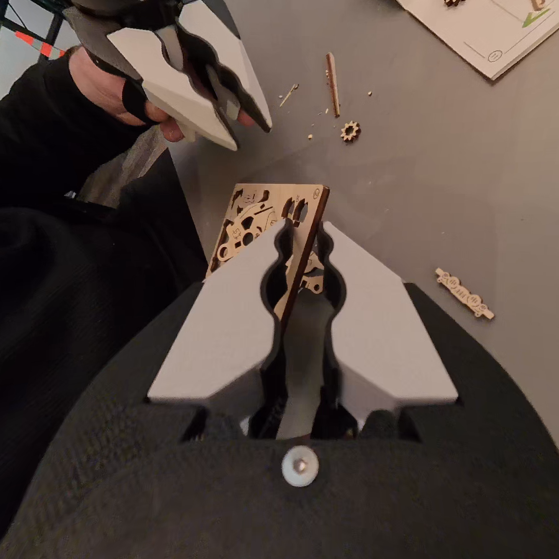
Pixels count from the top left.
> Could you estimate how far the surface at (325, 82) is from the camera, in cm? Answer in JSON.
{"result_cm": 22.2}
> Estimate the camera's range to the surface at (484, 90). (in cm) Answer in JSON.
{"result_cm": 14.4}
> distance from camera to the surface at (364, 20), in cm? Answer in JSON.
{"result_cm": 20.2}
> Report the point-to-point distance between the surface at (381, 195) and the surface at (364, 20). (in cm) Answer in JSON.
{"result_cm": 13.6}
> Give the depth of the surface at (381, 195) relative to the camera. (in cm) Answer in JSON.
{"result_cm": 18.0}
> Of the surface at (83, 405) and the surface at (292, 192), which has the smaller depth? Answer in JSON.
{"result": "surface at (83, 405)"}
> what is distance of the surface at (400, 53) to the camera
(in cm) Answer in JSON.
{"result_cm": 17.9}
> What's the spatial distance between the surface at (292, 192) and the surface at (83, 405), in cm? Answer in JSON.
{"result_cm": 12.2}
